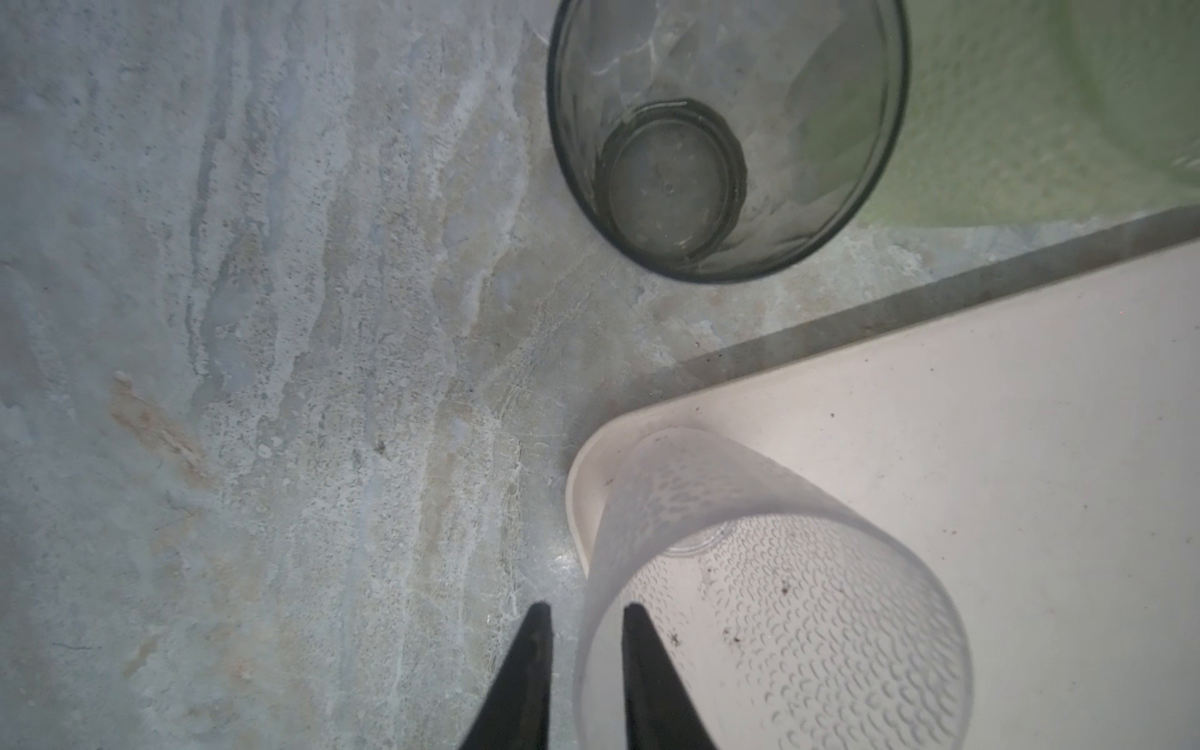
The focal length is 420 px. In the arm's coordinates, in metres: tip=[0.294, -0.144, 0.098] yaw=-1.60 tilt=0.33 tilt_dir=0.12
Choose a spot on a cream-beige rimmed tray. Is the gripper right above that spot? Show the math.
Cream-beige rimmed tray: at (1002, 428)
Spot straight below the gripper: (587, 627)
Gap right in the picture ≈ 0.164 m
Gap up in the picture ≈ 0.024 m
Picture right, in the arm's axes = (cos(yaw), sin(yaw)) = (cos(-1.60), sin(-1.60)) = (-0.029, -1.000)
Picture up, in the arm's axes = (-sin(yaw), cos(yaw)) = (1.000, -0.029)
Move = gap right · picture right + gap up · picture up = 0.164 · (-0.029, -1.000) + 0.024 · (1.000, -0.029) = (0.019, -0.165) m
Target = tip + move = (0.294, -0.144) + (0.019, -0.165) = (0.313, -0.309) m
Length of the move = √(0.019² + (-0.165)²) = 0.166 m
Lined up (within 0.02 m)? 0.166 ≥ 0.02, so no
